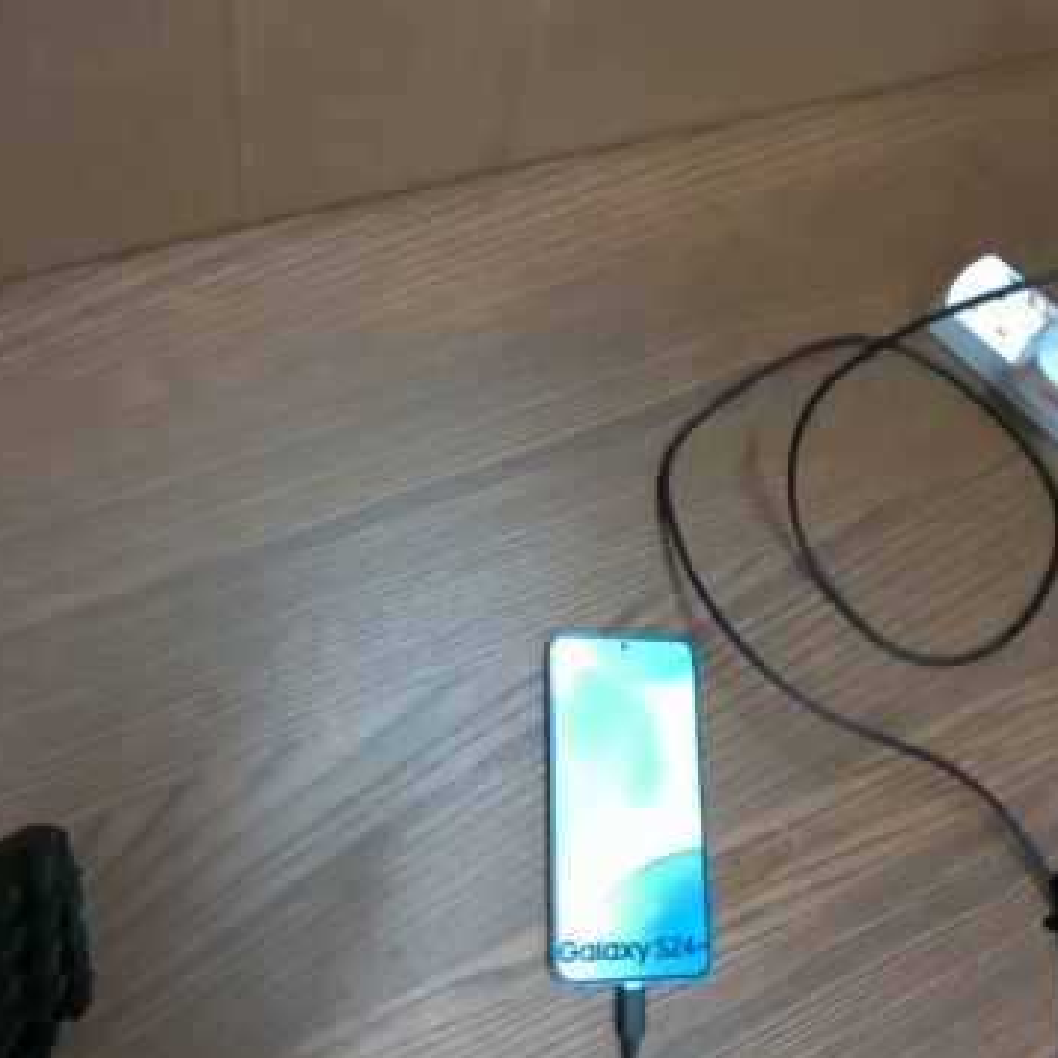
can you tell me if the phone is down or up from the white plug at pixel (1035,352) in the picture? down
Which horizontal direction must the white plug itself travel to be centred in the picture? left
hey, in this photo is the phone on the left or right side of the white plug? left
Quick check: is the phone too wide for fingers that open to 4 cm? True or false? true
